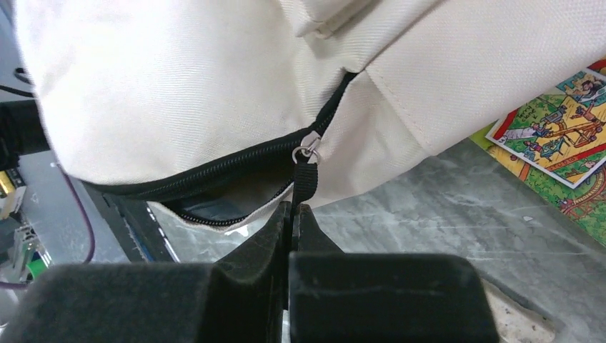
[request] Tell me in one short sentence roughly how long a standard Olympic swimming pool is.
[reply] An Olympic swimming pool is 50 metres long.
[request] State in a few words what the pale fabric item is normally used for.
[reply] carrying or storing things
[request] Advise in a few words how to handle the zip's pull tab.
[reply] grip firmly, pull along the zip
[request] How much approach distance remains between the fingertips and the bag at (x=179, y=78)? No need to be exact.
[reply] 2 inches or so.
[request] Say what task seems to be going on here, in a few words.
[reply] opening or closing a zip
